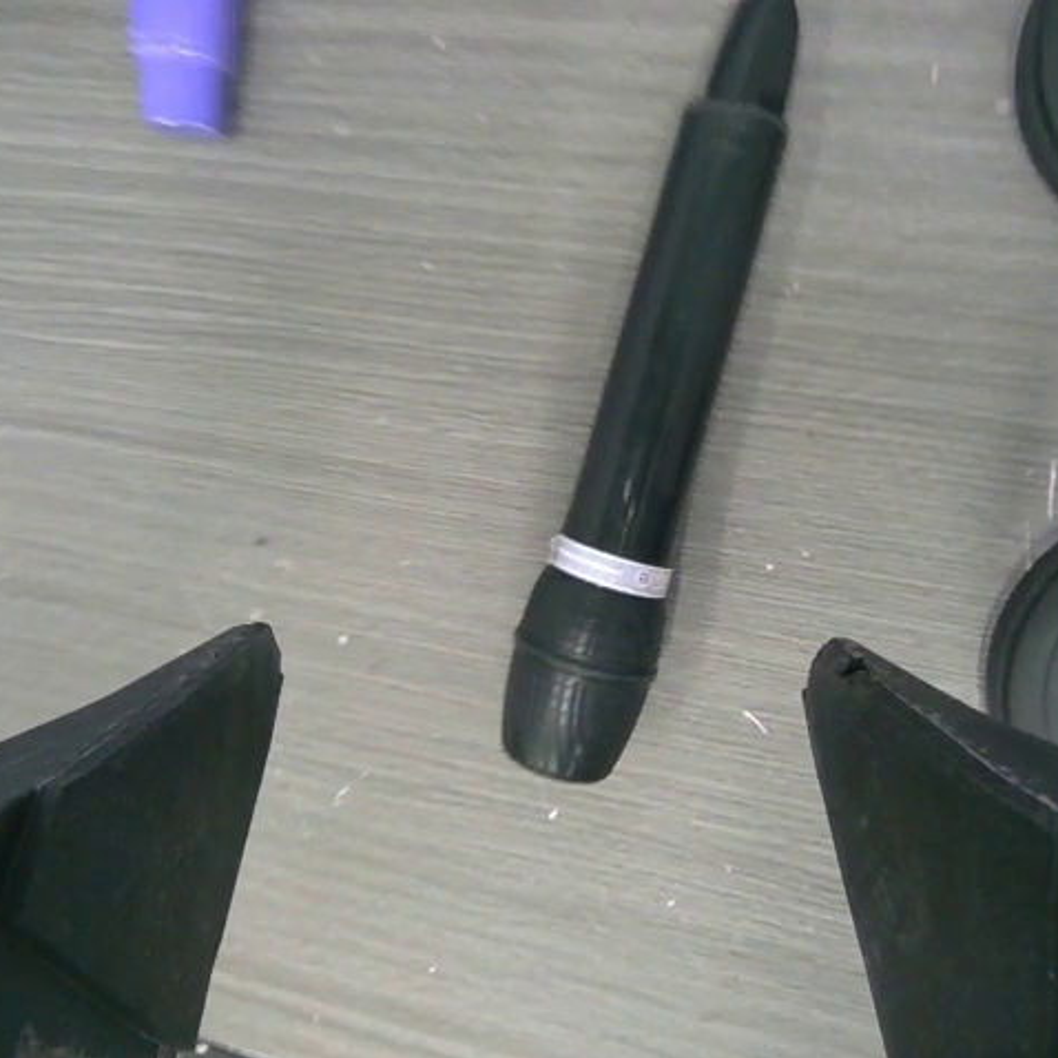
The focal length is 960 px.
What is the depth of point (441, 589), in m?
0.33
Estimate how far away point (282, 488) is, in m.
0.34
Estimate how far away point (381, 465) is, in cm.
32.7
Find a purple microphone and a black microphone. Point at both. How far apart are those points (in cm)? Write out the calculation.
Purple microphone: pixel (173, 78), depth ~ 29.8 cm
Black microphone: pixel (585, 662), depth ~ 27.5 cm
Difference across the image ~ 22.1 cm
Depth difference = 29.8 - 27.5 = 2.3 cm
Total distance = sqrt(difference across the image**2 + depth difference**2) = sqrt(22.1**2 + 2.3**2) = 22.2 cm
